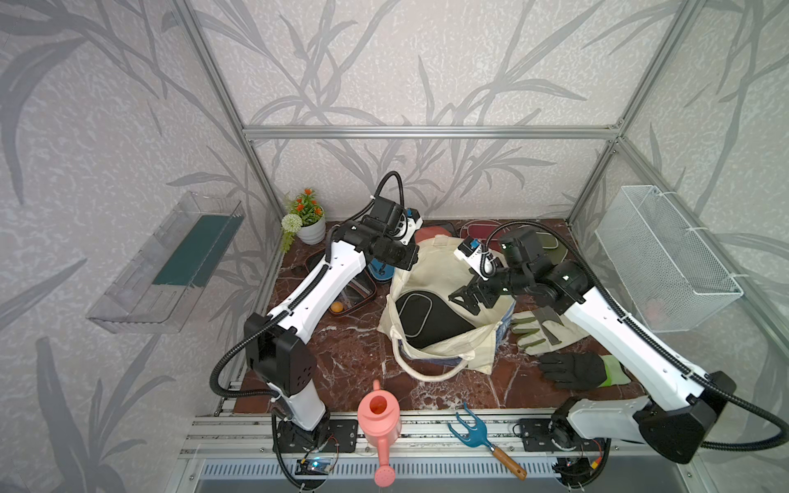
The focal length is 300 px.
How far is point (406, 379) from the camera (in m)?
0.846
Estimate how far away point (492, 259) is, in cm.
61.3
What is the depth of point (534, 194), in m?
1.191
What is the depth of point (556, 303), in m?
0.492
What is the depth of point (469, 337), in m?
0.698
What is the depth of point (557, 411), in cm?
68.6
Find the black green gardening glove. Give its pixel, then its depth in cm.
(570, 371), 83.9 cm
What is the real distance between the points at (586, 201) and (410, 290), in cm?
76.5
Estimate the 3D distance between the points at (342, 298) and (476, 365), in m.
0.461
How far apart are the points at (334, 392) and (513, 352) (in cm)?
52.0
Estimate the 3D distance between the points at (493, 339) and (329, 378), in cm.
46.6
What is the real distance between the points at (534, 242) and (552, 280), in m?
0.079
